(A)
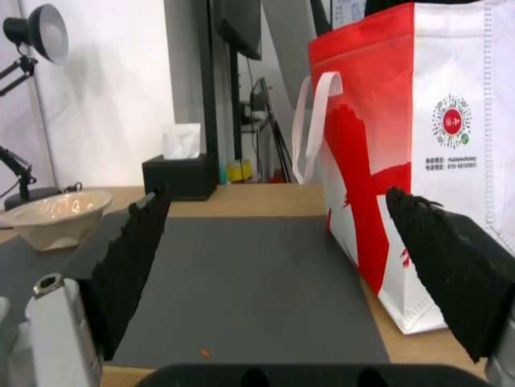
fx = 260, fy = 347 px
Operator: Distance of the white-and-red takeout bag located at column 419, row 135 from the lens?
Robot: ~29.3 cm
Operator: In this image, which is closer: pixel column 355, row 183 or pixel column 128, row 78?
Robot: pixel column 355, row 183
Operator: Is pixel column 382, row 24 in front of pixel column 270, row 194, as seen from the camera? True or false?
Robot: true
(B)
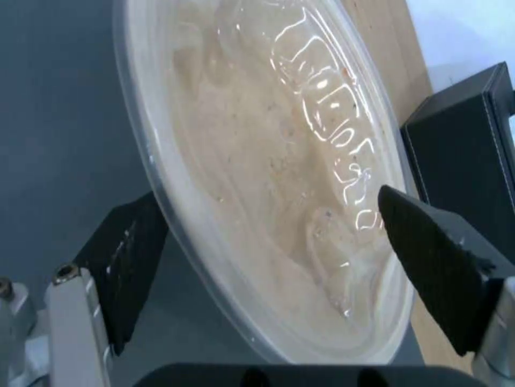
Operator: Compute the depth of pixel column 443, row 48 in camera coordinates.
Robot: ~40.6 cm
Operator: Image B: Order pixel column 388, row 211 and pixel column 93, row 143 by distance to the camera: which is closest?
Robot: pixel column 388, row 211
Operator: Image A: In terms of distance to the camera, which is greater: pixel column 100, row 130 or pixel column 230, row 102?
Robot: pixel column 230, row 102
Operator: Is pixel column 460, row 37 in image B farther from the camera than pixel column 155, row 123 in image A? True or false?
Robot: false
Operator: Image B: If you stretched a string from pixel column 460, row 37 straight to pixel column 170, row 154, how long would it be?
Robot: ~47.2 cm
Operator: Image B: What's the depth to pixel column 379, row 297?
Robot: ~16.8 cm
